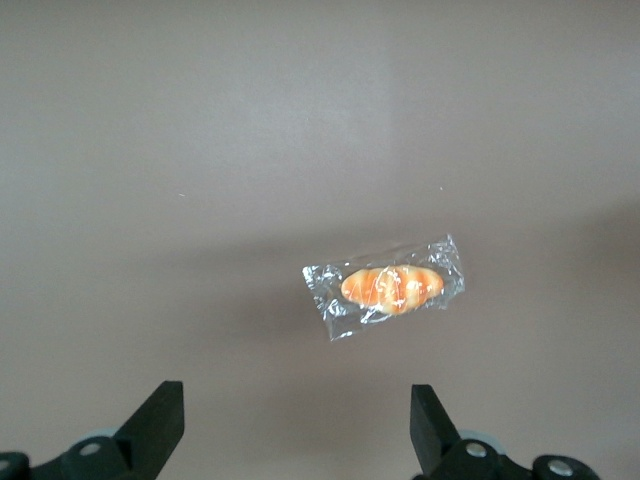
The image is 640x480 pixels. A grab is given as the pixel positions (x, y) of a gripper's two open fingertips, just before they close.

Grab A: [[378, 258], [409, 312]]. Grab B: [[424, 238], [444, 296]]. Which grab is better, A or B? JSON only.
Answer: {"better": "A", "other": "slips"}

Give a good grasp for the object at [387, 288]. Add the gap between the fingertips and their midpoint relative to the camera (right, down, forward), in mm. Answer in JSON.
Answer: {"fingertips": [[380, 258], [404, 314]], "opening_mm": 86, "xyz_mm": [94, 56, 519]}

